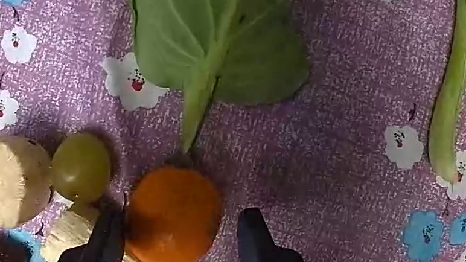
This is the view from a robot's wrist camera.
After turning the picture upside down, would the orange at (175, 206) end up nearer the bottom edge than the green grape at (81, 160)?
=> No.
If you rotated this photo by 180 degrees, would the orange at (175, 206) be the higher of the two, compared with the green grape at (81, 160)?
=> Yes.
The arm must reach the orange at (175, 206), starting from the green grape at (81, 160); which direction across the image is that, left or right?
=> Right.
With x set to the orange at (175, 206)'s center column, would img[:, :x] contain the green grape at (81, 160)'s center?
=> Yes.
